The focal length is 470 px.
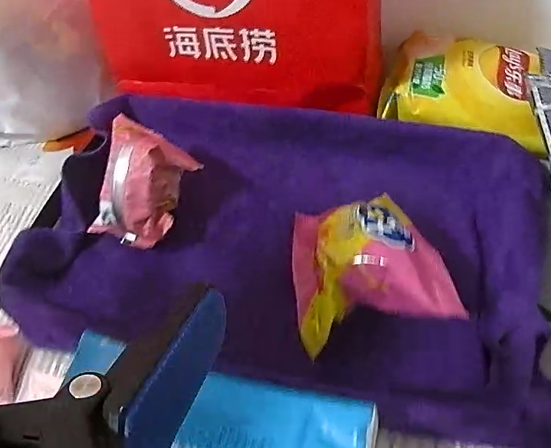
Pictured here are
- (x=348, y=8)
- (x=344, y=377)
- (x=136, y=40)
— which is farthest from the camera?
(x=136, y=40)

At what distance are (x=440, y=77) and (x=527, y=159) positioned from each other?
9.7cm

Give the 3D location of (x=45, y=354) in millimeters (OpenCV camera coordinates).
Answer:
(-163, 92, 292)

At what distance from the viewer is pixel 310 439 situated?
0.605 feet

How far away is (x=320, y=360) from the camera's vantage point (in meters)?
0.26

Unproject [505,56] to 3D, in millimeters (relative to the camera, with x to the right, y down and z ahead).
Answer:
(190, -141, 346)

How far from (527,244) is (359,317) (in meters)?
0.11

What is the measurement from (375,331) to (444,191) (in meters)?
0.12

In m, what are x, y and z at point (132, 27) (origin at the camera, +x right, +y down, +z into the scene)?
(-0.121, -0.149, 0.344)

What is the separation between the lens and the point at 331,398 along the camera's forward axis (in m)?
0.20

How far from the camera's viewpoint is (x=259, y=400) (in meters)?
0.20

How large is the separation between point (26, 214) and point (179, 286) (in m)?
0.18

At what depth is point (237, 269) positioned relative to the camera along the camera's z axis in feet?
1.02

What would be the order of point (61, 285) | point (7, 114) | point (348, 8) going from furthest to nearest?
point (7, 114)
point (61, 285)
point (348, 8)

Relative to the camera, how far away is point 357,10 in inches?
10.86

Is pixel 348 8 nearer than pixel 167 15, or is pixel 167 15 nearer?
pixel 348 8

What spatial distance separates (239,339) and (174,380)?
0.19 meters

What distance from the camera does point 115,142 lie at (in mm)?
314

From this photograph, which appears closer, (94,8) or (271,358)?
(271,358)

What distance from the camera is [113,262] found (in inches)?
12.88

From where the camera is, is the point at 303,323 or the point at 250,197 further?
the point at 250,197

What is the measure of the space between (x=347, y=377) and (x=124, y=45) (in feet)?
0.99

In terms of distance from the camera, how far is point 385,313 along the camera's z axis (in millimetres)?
273
